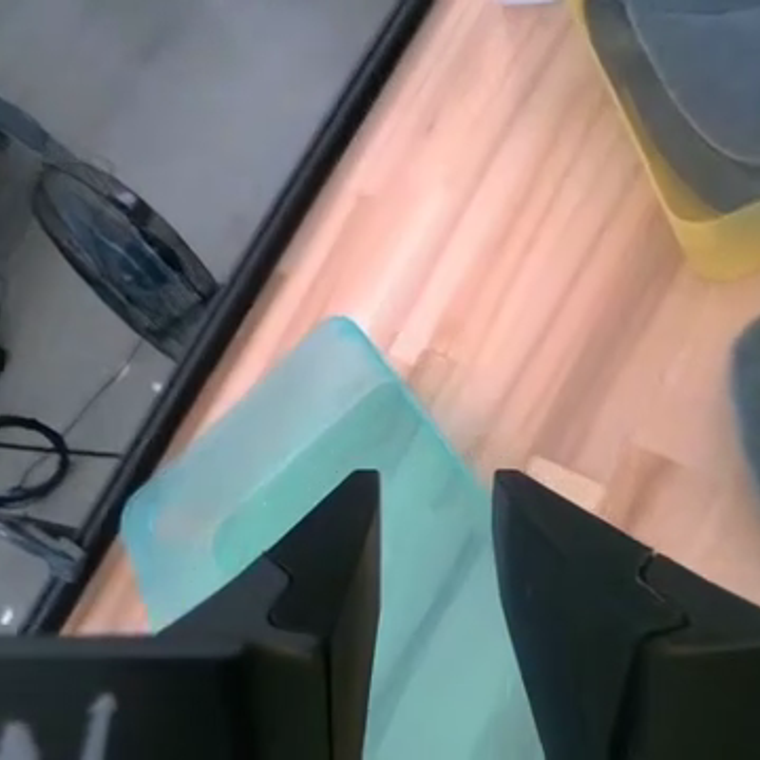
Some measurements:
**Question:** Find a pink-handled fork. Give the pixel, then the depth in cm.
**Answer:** no pink-handled fork in view

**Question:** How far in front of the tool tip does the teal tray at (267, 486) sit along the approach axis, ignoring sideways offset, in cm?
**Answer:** 30.0cm

